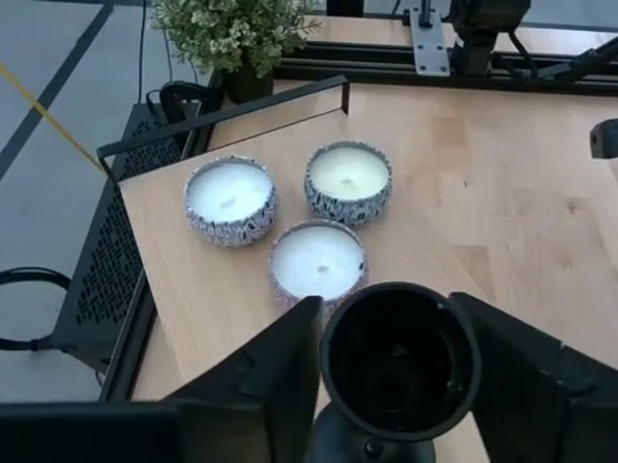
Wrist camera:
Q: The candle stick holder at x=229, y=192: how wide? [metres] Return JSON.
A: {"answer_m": 0.058}
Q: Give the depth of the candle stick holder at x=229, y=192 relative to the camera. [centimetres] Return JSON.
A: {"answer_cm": 27.9}
